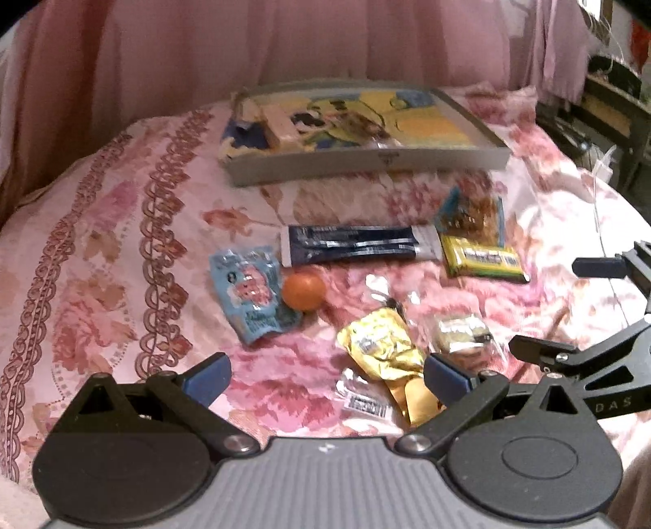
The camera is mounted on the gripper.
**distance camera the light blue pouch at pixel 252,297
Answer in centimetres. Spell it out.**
Twenty-five centimetres.

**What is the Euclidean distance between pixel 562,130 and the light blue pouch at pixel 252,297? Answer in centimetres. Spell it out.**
Eighty-three centimetres.

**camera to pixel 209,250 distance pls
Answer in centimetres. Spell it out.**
Twenty-seven centimetres.

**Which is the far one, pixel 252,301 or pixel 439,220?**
Pixel 439,220.

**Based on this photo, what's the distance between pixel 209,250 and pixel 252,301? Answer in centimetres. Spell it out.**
Seven centimetres.

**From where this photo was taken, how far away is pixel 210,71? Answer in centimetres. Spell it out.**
Forty-eight centimetres.

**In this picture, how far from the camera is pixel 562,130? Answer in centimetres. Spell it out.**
Fifty-two centimetres.

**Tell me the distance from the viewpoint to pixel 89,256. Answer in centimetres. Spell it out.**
Twenty-six centimetres.

